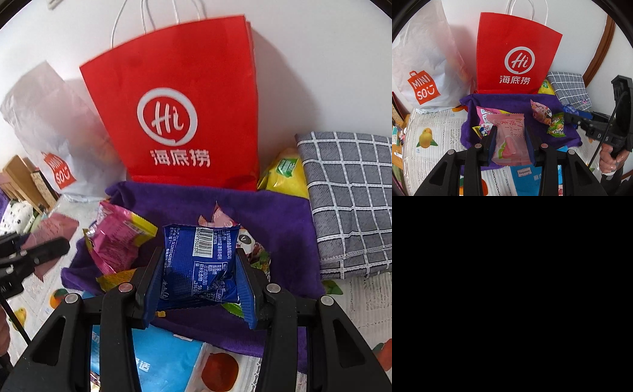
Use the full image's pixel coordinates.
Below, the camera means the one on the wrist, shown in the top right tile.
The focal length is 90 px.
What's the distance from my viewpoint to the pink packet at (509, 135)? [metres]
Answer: 0.096 metres
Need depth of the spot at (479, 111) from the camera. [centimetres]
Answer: 19.8 centimetres
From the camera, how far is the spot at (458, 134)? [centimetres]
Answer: 20.9 centimetres
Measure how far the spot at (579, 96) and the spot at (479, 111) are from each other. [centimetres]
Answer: 51.7 centimetres
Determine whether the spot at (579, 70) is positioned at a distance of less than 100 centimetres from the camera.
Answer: yes
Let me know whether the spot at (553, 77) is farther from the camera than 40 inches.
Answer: no
